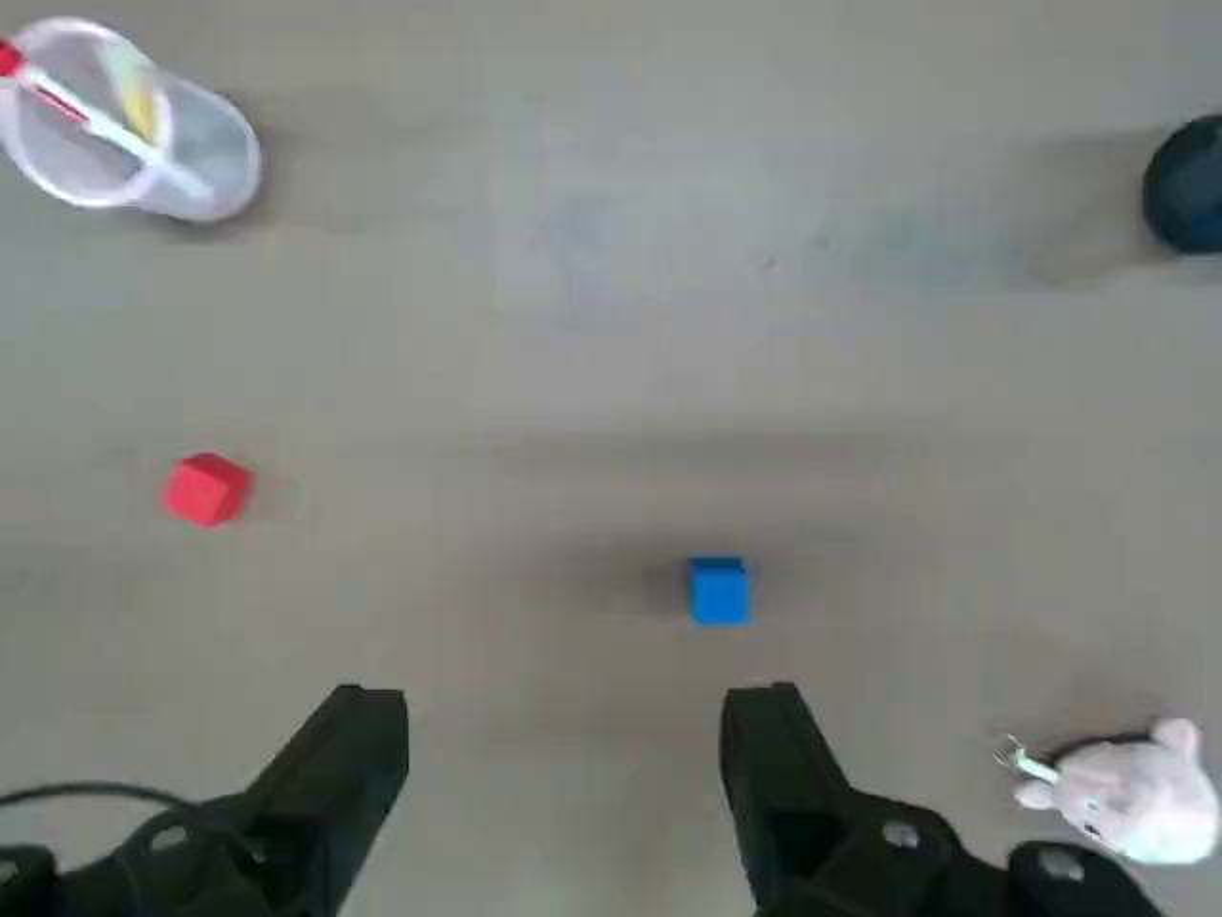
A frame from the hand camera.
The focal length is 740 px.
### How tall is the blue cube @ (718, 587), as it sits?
3.7cm.

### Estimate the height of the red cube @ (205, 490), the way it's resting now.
3.4cm.

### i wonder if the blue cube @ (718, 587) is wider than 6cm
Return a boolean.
False

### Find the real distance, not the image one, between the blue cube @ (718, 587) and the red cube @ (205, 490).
33.9cm.

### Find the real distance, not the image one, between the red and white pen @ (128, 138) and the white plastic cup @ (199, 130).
3.8cm.

